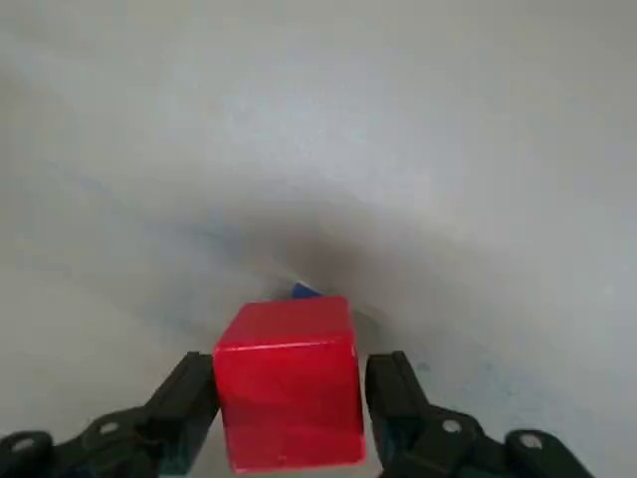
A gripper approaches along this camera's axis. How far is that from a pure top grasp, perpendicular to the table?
7 degrees
